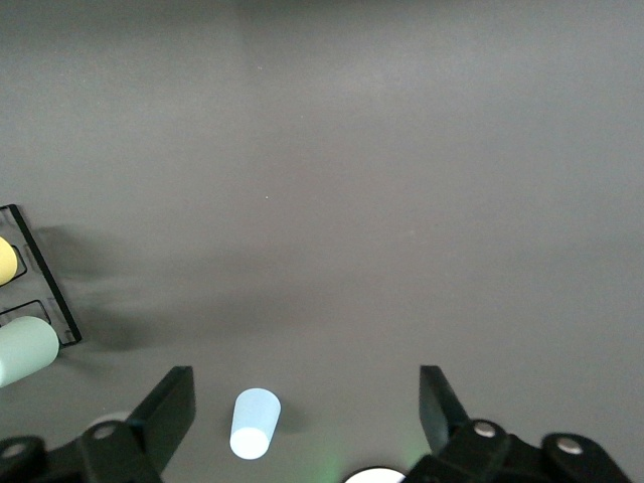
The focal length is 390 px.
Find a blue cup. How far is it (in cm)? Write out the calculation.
Location: (253, 422)
Edges: (244, 459), (262, 389)
Size in pixels = √((262 − 244)² + (459 − 389)²) = 72 px
True size ≈ 10.7 cm
Distance = focal length × true size ÷ size in pixels = 390 × 10.7 ÷ 72 = 58.0 cm
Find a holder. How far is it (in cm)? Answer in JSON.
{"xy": [41, 276], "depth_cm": 58.3}
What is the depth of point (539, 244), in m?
0.58
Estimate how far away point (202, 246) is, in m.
0.57
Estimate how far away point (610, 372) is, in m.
0.65
